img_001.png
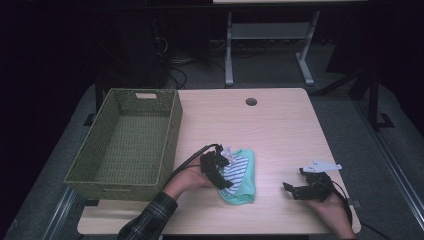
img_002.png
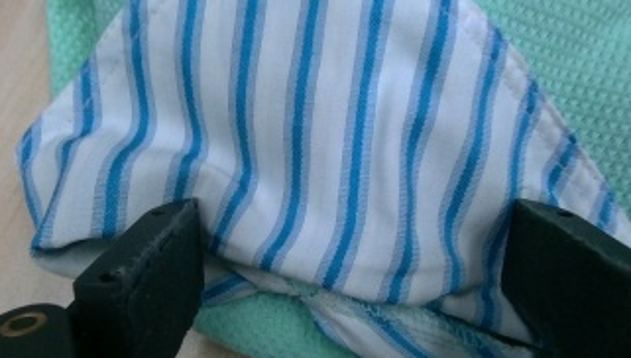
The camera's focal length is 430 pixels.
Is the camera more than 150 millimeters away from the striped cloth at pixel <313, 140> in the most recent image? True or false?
false
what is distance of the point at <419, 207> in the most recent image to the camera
The camera is 89 millimeters from the point at <419, 207> in the most recent image.
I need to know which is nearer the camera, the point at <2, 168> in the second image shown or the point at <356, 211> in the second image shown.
It looks like the point at <356, 211> in the second image shown is nearer.
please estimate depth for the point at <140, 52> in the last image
92 millimeters, roughly.
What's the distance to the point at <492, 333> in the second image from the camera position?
The point at <492, 333> in the second image sits about 88 millimeters away.
